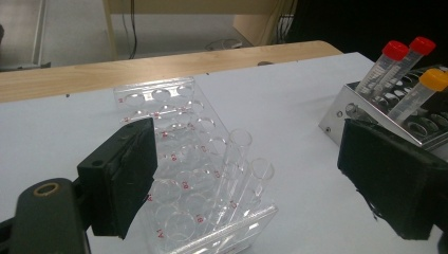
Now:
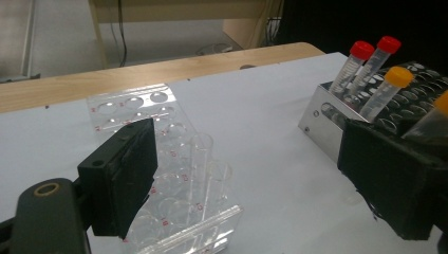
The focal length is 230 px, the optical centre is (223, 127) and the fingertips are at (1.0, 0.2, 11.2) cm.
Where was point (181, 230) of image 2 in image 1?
[214, 228]
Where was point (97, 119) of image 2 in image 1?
[125, 109]
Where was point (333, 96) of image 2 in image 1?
[360, 97]
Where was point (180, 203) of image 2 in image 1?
[212, 200]
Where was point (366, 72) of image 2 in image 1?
[394, 73]
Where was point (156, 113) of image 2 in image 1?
[183, 107]
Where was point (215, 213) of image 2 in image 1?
[250, 212]
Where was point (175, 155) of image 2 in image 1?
[206, 150]
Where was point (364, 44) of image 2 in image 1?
[398, 45]
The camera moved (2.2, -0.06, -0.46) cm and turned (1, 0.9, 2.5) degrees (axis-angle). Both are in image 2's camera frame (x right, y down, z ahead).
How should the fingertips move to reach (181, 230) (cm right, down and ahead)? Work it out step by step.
Same point in image 1: (214, 228)
Lens distortion: small
Corrected for the turn = (214, 228) rotated by (-1, -0.9, -2.5) degrees = (215, 233)
Parallax in x = 215 - 181 = 34 px
Pixels from centre = 215 - 223 = -8 px
Depth = (focal length · move right - pixels from centre · move ahead) / parallax = (230 · 2.2 - (-8) · (-0.46)) / 34 = (506 - 3.68) / 34 = 502.32 / 34 = 14.8 cm
Right of the camera = (x - centre x) · depth / focal length = (181 - 223) · 14.8 / 230 = -2.7 cm
Down from the camera = (y - centre y) · depth / focal length = (230 - 127) · 14.8 / 230 = 6.6 cm
Offset = (right, down, depth) - fingertips = (-2.7, 6.6, 14.8) - (1.0, 0.2, 11.2) = (-3.7, 6.4, 3.6) cm
Is that point where the fingertips would close? no
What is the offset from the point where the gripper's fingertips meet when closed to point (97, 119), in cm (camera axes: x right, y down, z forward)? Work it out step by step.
Same point in image 1: (125, 109)
Lens distortion: small
Corrected for the turn = (125, 109) rotated by (-1, -0.9, -2.5) degrees = (120, 117)
Parallax in x = 120 - 97 = 23 px
Pixels from centre = 120 - 223 = -103 px
Depth = (focal length · move right - pixels from centre · move ahead) / parallax = (230 · 2.2 - (-103) · (-0.46)) / 23 = (506 - 47.38) / 23 = 458.62 / 23 = 19.9 cm
Right of the camera = (x - centre x) · depth / focal length = (97 - 223) · 19.9 / 230 = -10.9 cm
Down from the camera = (y - centre y) · depth / focal length = (119 - 127) · 19.9 / 230 = -0.7 cm
Offset = (right, down, depth) - fingertips = (-10.9, -0.7, 19.9) - (1.0, 0.2, 11.2) = (-11.9, -0.9, 8.7) cm
Is that point where the fingertips would close? no
